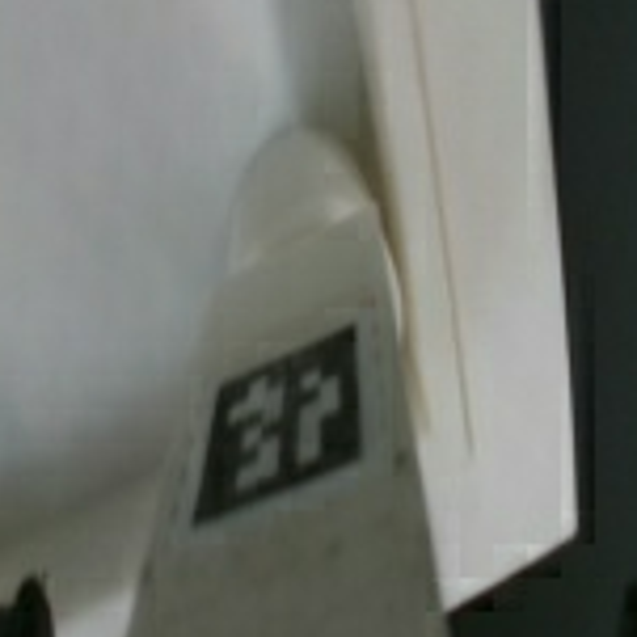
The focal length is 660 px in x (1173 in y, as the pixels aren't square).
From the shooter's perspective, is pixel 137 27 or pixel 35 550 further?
pixel 35 550

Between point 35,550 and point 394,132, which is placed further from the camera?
point 35,550

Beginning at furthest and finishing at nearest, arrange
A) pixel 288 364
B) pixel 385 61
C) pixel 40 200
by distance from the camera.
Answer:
pixel 40 200, pixel 385 61, pixel 288 364

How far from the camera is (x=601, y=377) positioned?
0.564ft

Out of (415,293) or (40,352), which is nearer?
(415,293)

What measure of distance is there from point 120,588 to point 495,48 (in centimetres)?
9.5

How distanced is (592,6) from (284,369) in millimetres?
96

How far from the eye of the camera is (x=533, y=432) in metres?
0.139

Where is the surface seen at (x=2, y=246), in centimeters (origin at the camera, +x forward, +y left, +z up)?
(14.1, 6.8, 0.9)

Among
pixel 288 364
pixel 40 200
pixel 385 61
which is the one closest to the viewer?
pixel 288 364

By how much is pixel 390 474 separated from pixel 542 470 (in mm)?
78

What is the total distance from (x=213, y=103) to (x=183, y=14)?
1.2cm

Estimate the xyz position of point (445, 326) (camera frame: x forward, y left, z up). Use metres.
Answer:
(0.130, -0.025, -0.001)

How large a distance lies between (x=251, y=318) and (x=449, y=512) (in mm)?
61

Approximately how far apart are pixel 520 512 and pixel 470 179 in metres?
0.045

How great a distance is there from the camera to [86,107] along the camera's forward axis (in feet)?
0.447

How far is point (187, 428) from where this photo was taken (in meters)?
0.091

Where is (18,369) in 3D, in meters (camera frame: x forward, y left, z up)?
(0.148, 0.067, -0.006)

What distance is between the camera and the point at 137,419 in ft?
0.508

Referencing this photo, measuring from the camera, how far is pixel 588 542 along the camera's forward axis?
184 mm

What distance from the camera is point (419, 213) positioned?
0.405ft

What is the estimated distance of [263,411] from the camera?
88mm

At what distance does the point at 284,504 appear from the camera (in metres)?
0.076
